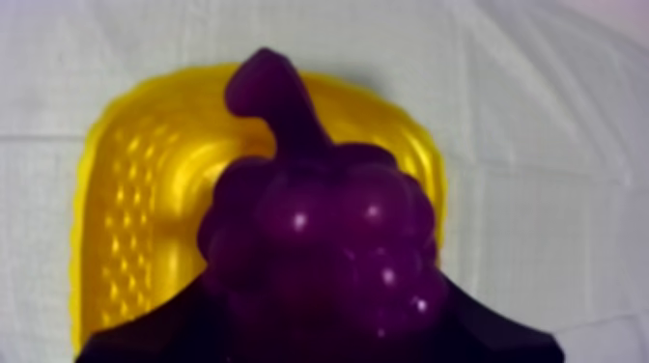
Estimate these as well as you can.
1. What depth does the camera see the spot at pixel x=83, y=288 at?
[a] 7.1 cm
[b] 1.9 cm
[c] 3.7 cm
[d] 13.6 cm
[d]
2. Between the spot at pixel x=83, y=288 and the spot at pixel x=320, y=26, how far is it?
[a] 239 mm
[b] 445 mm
[a]
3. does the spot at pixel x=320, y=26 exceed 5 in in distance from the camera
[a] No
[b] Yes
[b]
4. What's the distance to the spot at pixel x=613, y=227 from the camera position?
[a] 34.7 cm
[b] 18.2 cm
[a]
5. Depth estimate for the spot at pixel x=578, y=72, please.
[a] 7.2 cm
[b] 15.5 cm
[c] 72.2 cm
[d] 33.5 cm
[d]
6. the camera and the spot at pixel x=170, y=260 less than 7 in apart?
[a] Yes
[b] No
[b]
